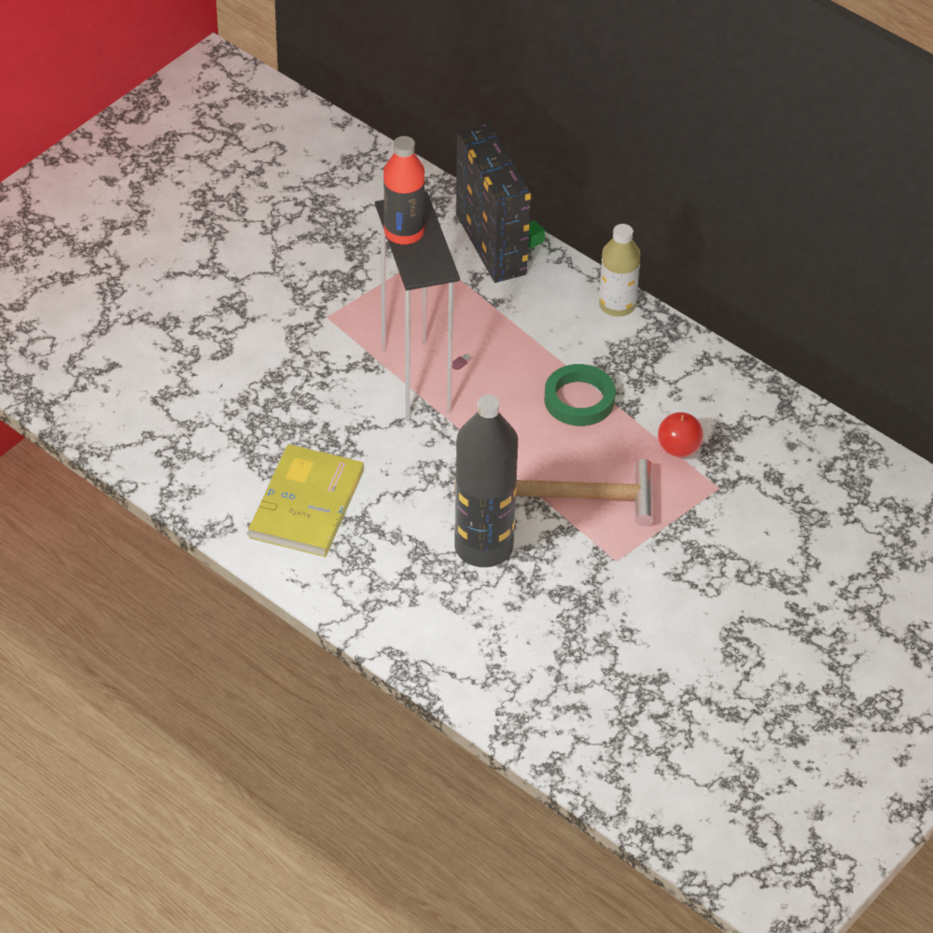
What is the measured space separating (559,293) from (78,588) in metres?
1.020

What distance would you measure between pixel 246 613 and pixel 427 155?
2.874 ft

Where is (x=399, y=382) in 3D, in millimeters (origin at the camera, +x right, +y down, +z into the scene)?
(-103, -130, 4437)

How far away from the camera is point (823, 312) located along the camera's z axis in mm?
4591

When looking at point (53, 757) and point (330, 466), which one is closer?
point (330, 466)

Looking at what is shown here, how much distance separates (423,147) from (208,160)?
0.470 m

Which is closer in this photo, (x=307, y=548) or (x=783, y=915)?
(x=783, y=915)

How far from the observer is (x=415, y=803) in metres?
4.655

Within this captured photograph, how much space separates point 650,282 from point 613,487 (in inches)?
26.84

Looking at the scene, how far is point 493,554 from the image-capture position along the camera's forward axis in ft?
13.706

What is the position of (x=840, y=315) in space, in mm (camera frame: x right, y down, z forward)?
(597, -241, 4568)

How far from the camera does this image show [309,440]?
4355 mm

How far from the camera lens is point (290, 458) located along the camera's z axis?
14.116 feet

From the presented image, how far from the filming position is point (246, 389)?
14.511 feet

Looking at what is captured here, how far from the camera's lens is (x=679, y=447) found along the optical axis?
4.305 meters

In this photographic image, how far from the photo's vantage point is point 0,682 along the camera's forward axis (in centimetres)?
480.3

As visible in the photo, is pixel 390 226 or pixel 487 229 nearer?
pixel 390 226
